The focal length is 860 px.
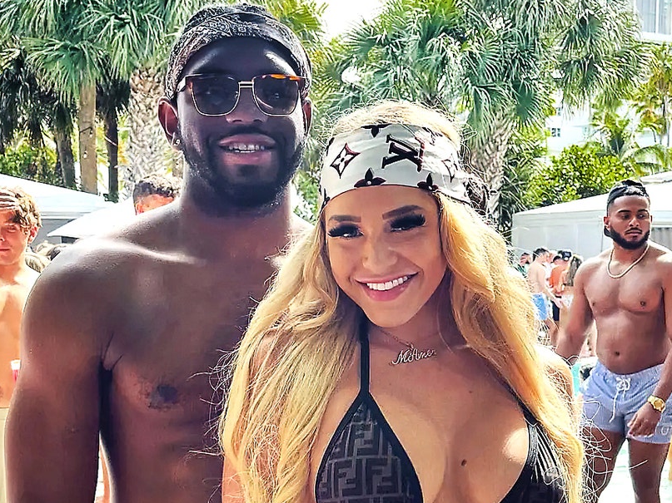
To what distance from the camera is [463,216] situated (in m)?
1.52

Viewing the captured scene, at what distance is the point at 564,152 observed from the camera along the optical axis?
2460 centimetres

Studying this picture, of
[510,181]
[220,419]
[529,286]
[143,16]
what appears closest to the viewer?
[220,419]

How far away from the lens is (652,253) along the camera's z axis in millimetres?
4640

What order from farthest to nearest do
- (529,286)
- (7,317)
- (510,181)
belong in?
1. (510,181)
2. (7,317)
3. (529,286)

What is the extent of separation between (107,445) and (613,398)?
12.2ft

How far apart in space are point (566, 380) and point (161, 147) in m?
12.8

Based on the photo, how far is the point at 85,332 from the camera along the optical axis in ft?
4.28

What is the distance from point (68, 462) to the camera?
1.34 metres

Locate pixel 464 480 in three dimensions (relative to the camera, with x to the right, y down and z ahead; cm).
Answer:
(22, 39, 149)

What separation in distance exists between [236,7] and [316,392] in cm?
69

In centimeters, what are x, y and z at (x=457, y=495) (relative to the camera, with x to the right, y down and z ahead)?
(21, 42, 148)

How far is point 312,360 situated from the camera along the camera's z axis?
1.51 metres

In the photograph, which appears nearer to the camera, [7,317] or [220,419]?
[220,419]

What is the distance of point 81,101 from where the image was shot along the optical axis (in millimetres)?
15623

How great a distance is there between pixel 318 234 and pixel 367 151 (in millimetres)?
175

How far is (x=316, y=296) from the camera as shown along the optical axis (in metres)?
1.55

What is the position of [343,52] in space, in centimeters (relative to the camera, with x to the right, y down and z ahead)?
(13, -353, 1537)

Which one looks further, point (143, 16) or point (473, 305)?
point (143, 16)

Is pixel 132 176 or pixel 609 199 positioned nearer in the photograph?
pixel 609 199

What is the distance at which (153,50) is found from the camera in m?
12.8

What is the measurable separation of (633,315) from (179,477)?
371 cm

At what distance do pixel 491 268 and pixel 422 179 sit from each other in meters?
0.25
